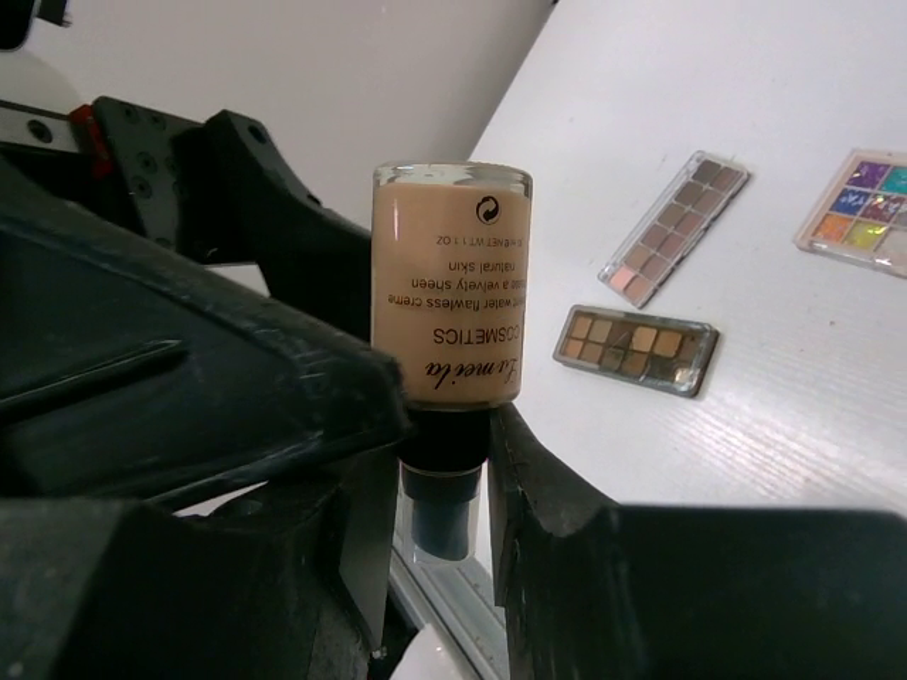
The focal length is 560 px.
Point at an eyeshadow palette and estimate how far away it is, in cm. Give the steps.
Location: (700, 191)
Edges: (620, 292), (725, 160)
Apparent size = sqrt((725 - 620)^2 + (292 - 160)^2) = 169 px
Actual size: about 12.9 cm
Distance from the camera = focal length * actual size / apparent size = 560 * 12.9 / 169 = 42.7 cm
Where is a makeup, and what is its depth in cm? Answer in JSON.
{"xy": [855, 225], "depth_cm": 34.0}
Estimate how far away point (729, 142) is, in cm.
43.8
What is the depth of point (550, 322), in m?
0.504
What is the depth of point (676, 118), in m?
0.488
